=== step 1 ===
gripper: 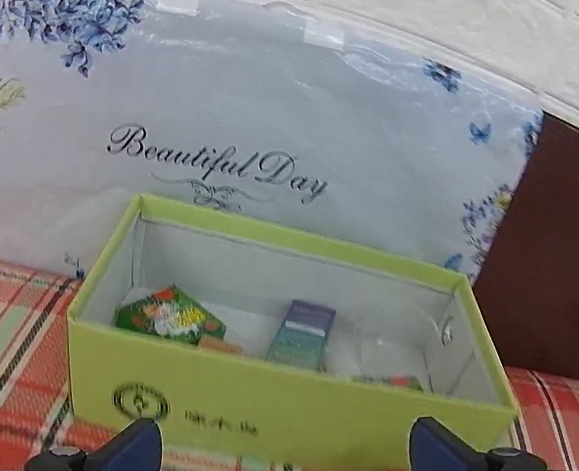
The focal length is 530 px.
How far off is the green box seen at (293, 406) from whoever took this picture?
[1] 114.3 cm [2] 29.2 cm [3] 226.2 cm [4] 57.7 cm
2
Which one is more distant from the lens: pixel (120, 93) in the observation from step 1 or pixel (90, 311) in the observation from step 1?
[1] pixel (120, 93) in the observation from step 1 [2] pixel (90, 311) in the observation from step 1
1
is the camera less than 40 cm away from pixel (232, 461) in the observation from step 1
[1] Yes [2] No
1
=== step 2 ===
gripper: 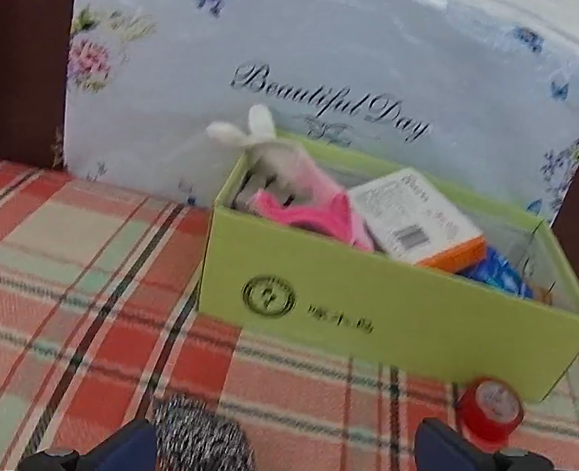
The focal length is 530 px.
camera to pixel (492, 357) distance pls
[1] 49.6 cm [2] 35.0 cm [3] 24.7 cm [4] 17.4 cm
2
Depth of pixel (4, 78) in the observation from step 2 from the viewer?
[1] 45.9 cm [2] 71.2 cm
1
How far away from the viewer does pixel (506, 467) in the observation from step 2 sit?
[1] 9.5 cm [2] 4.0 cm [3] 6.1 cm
1
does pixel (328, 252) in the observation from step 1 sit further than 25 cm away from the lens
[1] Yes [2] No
1
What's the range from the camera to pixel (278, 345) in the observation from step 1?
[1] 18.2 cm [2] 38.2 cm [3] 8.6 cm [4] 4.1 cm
2
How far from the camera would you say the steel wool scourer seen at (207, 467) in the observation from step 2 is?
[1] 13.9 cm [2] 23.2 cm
2
